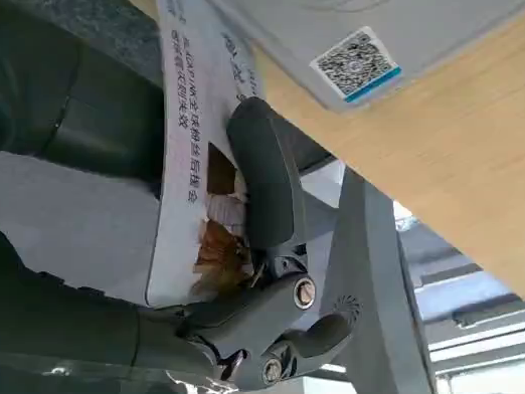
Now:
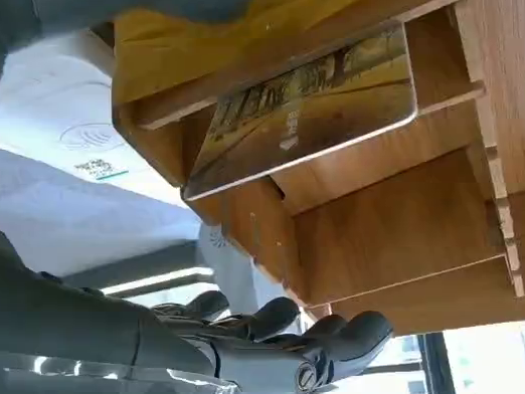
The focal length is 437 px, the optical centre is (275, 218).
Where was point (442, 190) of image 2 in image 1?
out of view
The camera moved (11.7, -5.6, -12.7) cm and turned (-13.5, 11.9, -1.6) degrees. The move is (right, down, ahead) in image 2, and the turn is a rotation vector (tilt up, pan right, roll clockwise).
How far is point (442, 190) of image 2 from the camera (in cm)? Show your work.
In image 1: out of view, so can't triangulate
Depth by eye ≈ 17.8 cm
